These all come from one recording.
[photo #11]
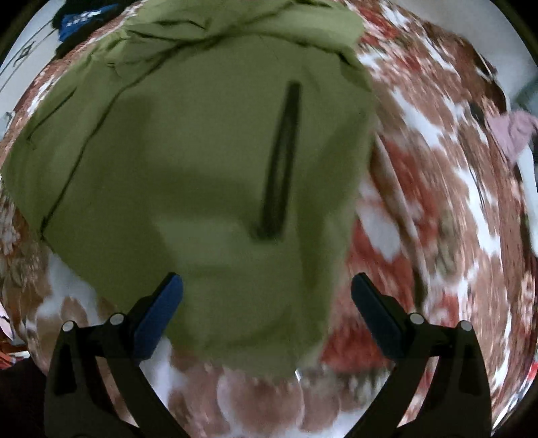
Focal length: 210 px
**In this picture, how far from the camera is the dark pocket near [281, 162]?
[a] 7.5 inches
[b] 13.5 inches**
a

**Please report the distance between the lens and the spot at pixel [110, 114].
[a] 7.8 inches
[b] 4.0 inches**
a

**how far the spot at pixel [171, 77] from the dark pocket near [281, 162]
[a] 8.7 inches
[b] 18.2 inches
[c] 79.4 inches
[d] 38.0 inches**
a

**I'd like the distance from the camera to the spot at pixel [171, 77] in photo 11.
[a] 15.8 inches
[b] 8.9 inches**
b

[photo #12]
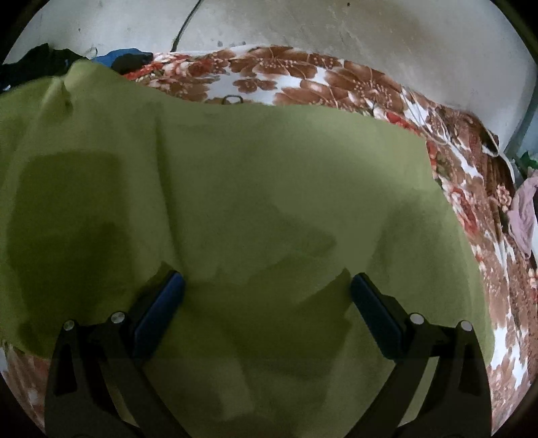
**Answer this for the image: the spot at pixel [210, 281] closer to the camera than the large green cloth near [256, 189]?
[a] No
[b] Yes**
b

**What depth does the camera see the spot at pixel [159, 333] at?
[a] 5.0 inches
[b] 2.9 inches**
b

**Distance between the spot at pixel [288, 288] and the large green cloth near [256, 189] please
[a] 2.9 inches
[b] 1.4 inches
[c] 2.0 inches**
a

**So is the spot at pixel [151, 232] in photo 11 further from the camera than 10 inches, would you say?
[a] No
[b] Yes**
a

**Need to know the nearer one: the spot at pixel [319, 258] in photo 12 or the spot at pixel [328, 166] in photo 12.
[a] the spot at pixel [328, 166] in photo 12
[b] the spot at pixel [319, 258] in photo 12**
b

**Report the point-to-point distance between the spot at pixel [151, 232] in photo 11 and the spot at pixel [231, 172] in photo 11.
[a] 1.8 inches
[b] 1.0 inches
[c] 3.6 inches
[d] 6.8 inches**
c

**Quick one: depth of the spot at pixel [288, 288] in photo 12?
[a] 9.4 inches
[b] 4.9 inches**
b

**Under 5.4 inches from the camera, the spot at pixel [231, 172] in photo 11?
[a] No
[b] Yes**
a

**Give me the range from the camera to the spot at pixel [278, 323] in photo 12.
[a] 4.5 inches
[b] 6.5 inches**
a

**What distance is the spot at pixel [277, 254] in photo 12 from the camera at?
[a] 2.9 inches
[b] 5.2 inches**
b

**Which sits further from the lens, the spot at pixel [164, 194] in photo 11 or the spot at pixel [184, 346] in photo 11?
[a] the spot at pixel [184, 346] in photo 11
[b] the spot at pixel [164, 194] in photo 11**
b

